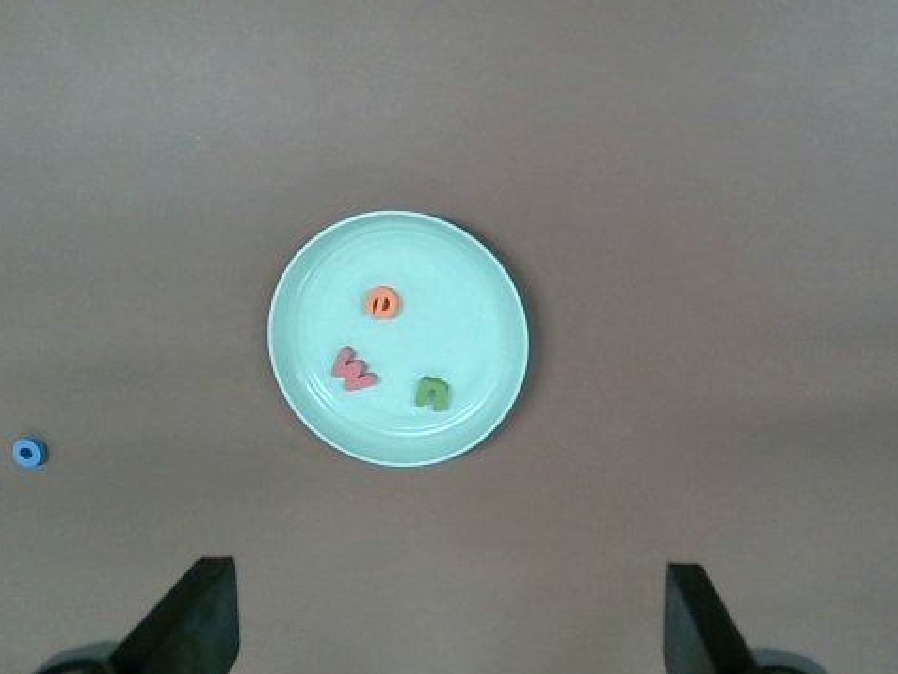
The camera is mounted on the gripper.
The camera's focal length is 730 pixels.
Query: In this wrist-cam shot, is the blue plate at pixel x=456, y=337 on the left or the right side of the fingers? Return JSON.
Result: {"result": "left"}
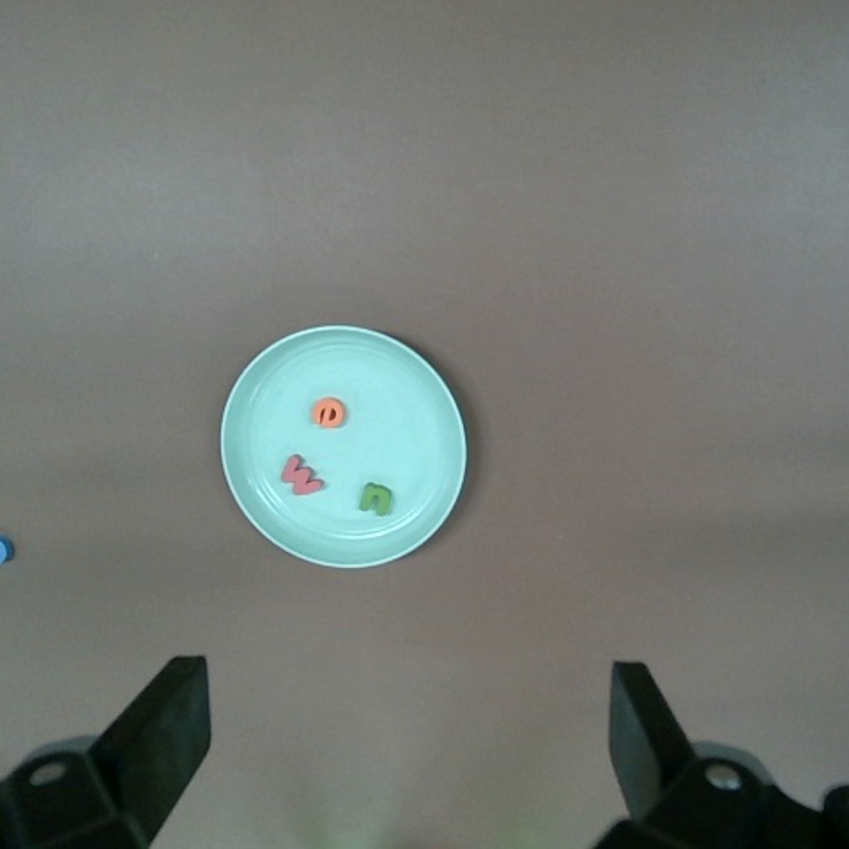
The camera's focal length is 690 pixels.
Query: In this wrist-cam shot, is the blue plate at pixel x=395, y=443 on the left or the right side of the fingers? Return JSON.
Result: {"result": "left"}
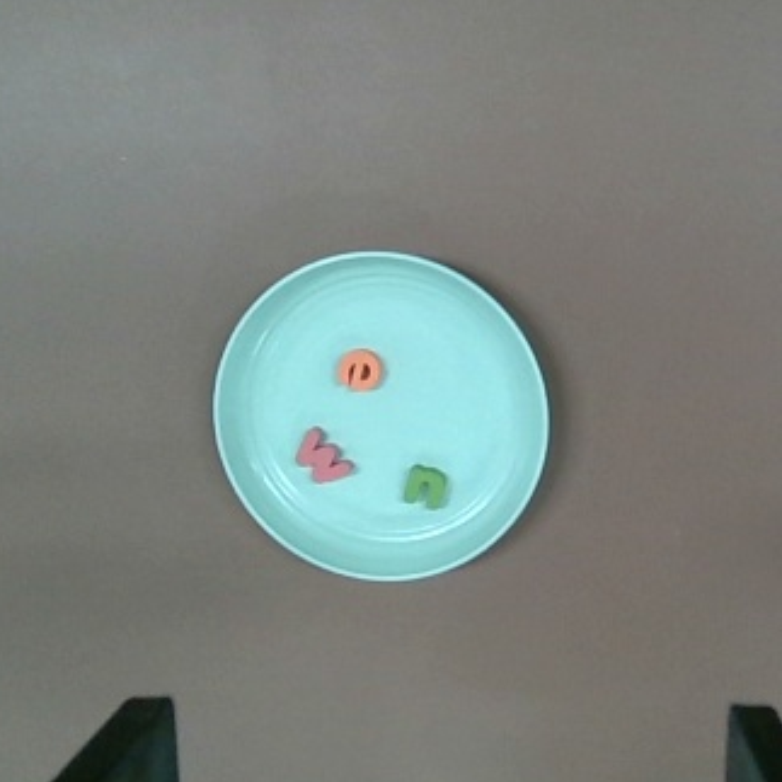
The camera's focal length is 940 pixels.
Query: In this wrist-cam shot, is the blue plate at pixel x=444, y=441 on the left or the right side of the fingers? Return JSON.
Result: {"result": "left"}
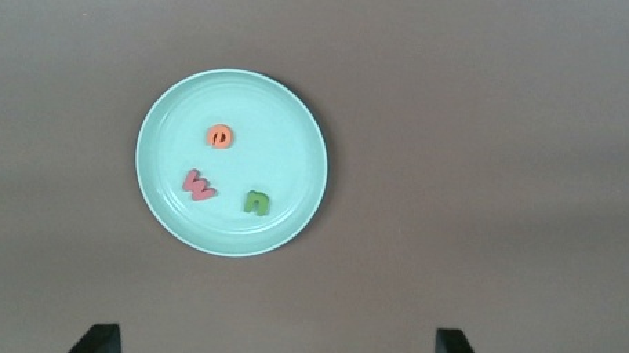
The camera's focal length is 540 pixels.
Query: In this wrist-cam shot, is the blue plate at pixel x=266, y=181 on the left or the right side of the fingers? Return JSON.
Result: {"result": "left"}
